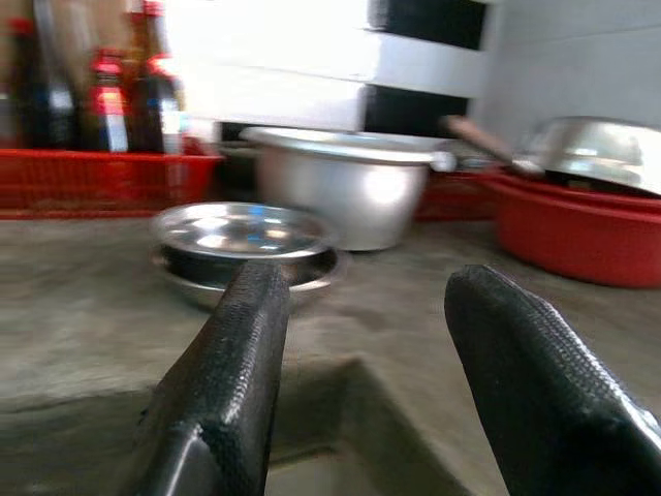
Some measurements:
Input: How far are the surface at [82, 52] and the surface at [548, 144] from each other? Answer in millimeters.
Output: 594 millimeters.
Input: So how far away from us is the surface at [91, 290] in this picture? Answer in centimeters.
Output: 33.8 centimeters.
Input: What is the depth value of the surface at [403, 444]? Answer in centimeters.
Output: 24.3 centimeters.
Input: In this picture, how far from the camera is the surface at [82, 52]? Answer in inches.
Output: 21.1 inches.
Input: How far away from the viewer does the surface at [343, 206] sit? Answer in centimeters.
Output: 45.0 centimeters.
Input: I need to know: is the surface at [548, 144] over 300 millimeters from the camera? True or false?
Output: True.
